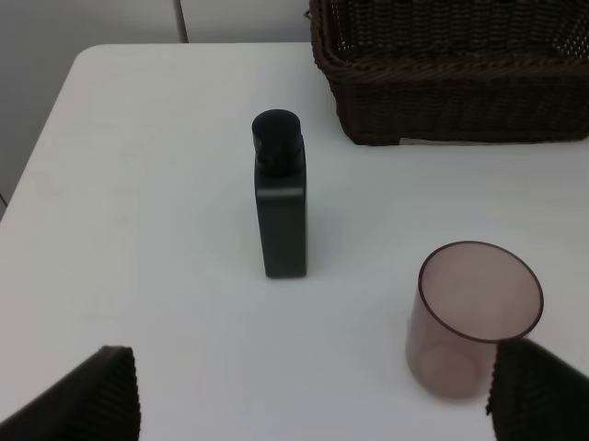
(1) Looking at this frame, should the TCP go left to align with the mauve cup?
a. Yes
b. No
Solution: b. No
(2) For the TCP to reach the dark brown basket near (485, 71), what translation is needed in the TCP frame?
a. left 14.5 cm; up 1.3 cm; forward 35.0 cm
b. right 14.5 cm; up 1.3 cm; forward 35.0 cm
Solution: b. right 14.5 cm; up 1.3 cm; forward 35.0 cm
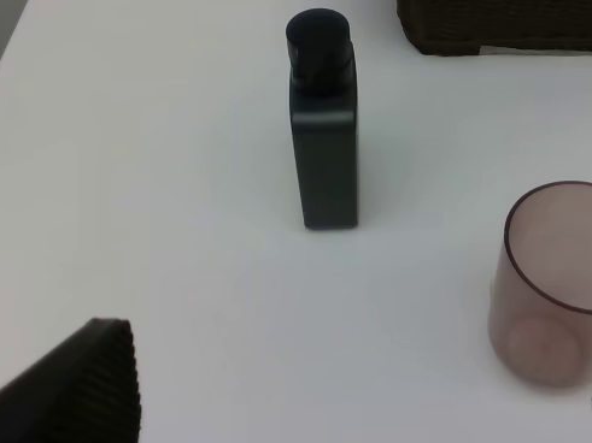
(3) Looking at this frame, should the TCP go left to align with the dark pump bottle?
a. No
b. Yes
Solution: b. Yes
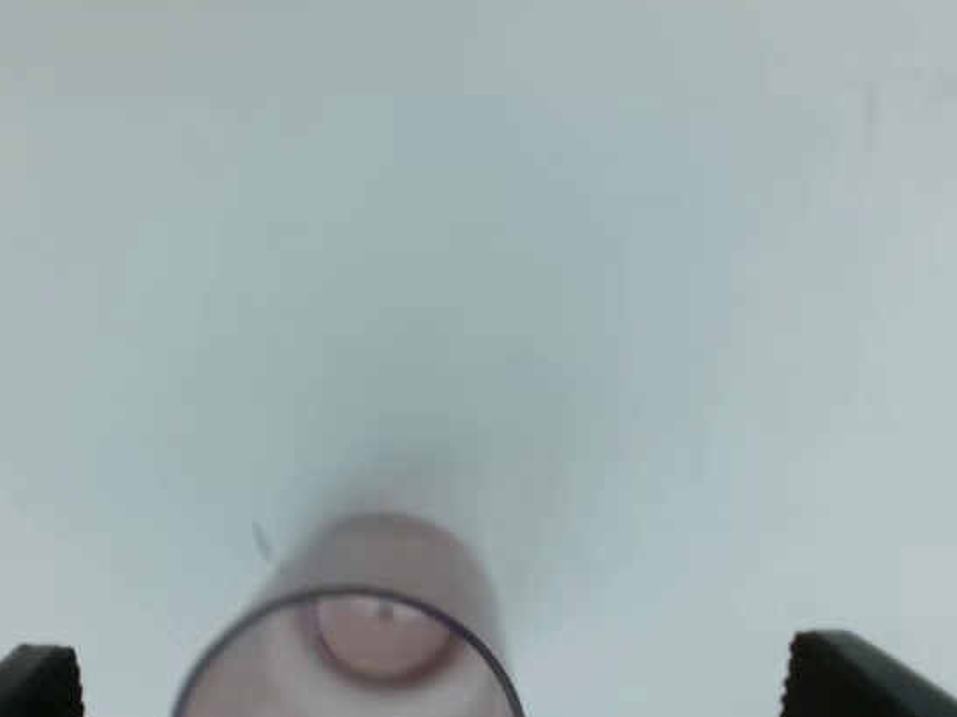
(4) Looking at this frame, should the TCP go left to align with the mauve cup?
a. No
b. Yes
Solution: b. Yes
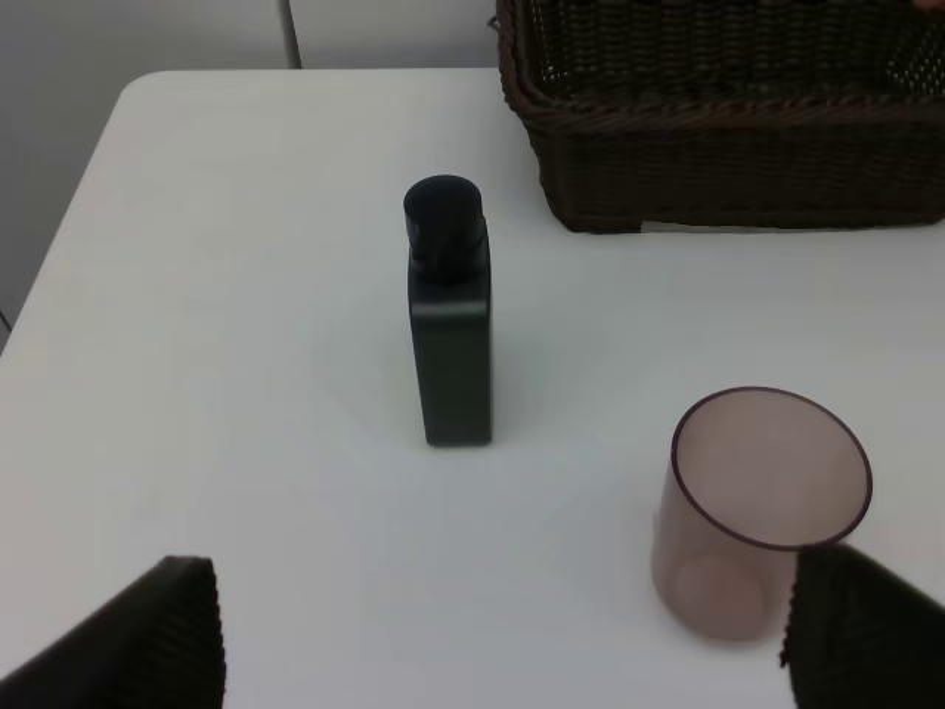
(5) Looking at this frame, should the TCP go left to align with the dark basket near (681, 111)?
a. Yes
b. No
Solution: b. No
